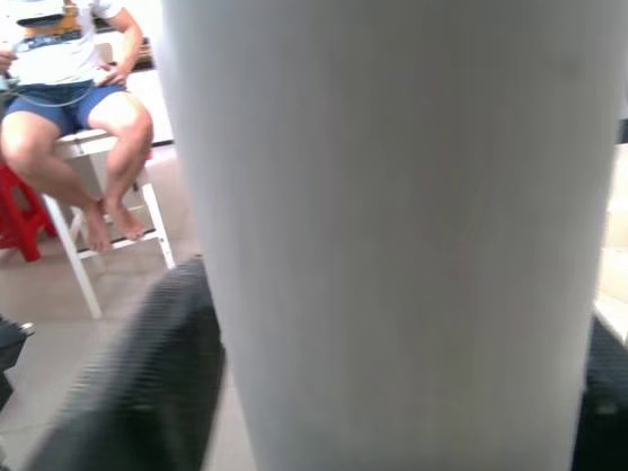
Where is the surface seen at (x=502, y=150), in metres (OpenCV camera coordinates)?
(0.019, -0.009, 0.047)

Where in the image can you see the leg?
[397,212]

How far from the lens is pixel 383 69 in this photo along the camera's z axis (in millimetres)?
44

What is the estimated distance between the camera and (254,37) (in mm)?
45

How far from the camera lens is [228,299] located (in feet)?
0.189

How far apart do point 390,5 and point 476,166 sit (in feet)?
0.059

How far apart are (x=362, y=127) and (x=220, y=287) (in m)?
0.027

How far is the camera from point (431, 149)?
4.7 cm

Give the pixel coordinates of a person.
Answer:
(60, 54)

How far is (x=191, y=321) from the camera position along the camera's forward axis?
0.065 meters

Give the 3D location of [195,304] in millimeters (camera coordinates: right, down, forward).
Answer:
(-17, 10, 66)

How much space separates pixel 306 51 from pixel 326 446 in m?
0.047

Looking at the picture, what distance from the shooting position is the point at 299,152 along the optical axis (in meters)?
0.049

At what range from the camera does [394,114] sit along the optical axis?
0.046 m

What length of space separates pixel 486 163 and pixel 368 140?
0.041 ft

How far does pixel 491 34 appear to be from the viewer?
0.139 feet
